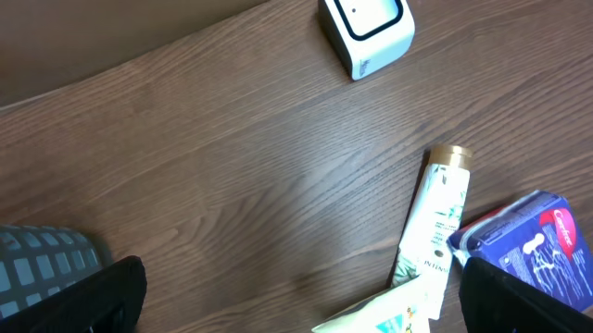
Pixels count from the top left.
How far is the gold cap at (451, 156) from where the fingertips are? Use millimeters. A rough figure will do. Say it as you would aloud.
Three hundred twenty-six millimetres.
Do the fingers need to come up or go down in the wrist cam's view to aim at the yellow snack bag at (394, 315)?
Down.
Give the distance from the end effector fingertips to the purple pack at (528, 240). Use millimeters. A rough figure will do. Say it as you would aloud.
Three hundred twenty-five millimetres.
The white barcode scanner at (368, 30) closer than 600 millimetres to the fingertips?
Yes.
Does the yellow snack bag at (394, 315) appear on the right-hand side relative to the gripper?
Yes.
How far in front of the tool tip does the yellow snack bag at (394, 315) sit along the tool axis, ignoring sideways offset? Use millimeters. A rough figure will do. Say it as you would aloud.
One hundred forty-seven millimetres.
